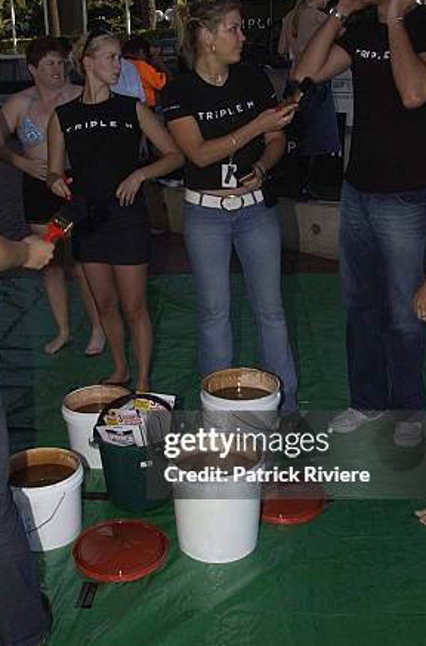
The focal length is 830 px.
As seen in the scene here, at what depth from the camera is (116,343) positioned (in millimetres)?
4629

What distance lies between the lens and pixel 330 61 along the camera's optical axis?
3.67 meters

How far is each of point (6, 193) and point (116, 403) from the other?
7.86 meters

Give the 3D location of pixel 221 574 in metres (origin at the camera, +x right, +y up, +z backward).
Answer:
(0.03, -0.94, -3.13)

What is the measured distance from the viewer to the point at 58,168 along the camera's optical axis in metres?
4.25

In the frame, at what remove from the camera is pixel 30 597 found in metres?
2.67

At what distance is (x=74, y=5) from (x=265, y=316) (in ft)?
93.1

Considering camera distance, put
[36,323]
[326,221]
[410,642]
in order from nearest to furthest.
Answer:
[410,642], [36,323], [326,221]

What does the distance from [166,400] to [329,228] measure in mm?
4062

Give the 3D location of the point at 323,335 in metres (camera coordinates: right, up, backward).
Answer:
(0.73, -0.08, -5.49)

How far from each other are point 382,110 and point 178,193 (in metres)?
4.89

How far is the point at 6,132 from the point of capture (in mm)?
4606

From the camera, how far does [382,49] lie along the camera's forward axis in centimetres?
346

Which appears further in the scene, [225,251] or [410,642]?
[225,251]

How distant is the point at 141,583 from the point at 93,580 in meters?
0.18

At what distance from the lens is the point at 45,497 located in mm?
3158

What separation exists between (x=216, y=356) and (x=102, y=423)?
0.72 meters

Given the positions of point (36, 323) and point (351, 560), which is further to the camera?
point (36, 323)

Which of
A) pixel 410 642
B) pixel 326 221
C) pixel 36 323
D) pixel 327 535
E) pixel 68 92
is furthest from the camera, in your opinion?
pixel 326 221

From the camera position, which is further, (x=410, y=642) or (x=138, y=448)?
(x=138, y=448)

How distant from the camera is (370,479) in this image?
3759 millimetres

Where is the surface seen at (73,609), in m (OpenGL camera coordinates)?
(-0.49, -1.01, -2.96)

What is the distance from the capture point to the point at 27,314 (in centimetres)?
604
